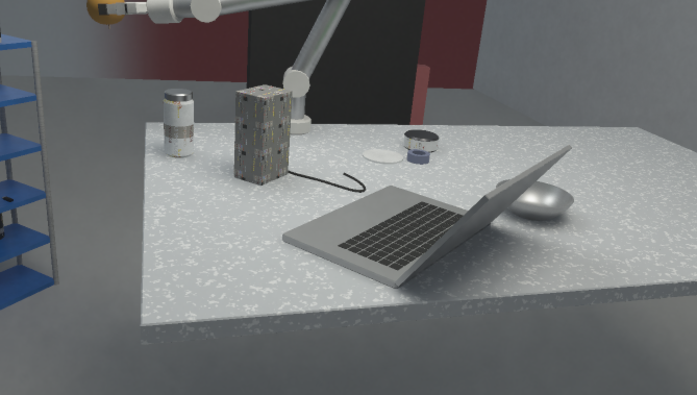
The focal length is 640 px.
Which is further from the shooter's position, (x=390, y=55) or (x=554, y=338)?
(x=390, y=55)

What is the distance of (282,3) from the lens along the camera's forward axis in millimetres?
1438

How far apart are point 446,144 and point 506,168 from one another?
0.19 metres

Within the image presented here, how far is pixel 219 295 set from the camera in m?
0.86

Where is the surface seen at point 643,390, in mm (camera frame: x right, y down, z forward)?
(944, 617, 2031)

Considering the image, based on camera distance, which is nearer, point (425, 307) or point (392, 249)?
point (425, 307)

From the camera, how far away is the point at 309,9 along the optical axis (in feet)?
7.93

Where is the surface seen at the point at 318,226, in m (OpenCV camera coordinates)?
(-0.050, 0.048, 1.057)

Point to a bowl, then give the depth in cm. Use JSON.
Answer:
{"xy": [541, 198], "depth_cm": 126.0}

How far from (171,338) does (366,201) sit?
48.3cm

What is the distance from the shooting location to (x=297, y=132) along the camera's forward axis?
1.56 meters

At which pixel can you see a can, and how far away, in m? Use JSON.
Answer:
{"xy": [421, 140], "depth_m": 1.508}

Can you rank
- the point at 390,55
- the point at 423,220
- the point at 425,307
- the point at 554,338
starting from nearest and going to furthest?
the point at 425,307, the point at 423,220, the point at 554,338, the point at 390,55

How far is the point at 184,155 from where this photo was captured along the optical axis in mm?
1338

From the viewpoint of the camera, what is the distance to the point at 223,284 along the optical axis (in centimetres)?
88.6

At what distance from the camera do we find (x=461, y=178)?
1.38 m

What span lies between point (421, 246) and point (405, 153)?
0.52 metres

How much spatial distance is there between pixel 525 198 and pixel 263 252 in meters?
0.57

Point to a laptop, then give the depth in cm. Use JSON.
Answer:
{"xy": [405, 228], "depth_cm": 107.7}

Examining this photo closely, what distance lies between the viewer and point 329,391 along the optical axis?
190.2 cm
